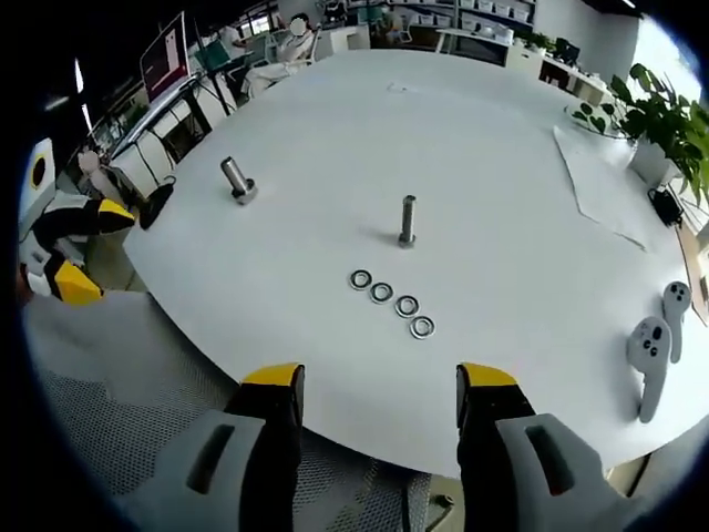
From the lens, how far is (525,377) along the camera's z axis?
0.492 feet

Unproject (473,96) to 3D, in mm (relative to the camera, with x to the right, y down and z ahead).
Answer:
(229, -374, 390)

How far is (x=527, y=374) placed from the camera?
0.495 feet

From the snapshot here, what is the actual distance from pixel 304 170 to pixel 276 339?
22.3cm

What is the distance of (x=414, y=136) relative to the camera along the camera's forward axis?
30.9cm

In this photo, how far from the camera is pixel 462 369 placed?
9.3 cm

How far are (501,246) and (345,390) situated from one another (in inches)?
7.76

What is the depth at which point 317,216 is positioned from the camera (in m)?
0.250

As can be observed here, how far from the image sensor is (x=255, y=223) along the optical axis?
10.15 inches

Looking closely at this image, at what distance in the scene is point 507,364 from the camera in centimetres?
15.9

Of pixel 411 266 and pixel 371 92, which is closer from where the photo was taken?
pixel 411 266

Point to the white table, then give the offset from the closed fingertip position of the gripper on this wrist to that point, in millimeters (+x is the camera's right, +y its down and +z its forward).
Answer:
(487, 166), offset (145, -186, 140)

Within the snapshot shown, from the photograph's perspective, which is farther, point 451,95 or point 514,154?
point 451,95

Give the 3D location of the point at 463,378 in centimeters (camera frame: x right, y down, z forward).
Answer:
(3.9, 4.9, 8.6)

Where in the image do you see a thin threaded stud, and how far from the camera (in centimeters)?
(407, 220), 18.9 centimeters

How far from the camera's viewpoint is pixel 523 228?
0.218 meters

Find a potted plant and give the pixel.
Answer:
[670, 128]

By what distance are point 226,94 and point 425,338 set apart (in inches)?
110.93

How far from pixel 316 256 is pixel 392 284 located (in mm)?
80
